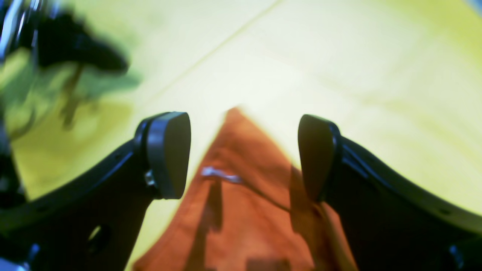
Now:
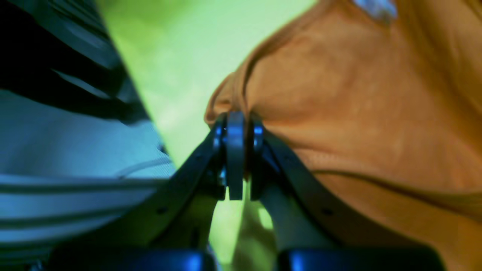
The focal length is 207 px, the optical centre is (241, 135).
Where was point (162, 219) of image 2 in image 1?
on the gripper
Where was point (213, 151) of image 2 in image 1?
on the gripper
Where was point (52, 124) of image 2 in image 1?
out of view
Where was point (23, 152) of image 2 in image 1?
out of view
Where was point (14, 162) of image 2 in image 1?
out of view
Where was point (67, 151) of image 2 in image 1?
out of view
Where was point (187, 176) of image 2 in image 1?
on the gripper
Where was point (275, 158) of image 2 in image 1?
on the gripper
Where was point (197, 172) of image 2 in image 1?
on the gripper
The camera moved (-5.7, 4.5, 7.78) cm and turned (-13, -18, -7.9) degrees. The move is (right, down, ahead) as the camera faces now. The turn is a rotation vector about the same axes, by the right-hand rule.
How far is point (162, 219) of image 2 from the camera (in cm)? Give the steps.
Same point in image 1: it moves with the camera, so can't triangulate
Depth ~ 5.2 cm
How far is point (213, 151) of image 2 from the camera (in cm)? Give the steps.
Same point in image 1: it moves with the camera, so can't triangulate
Depth ~ 8.7 cm
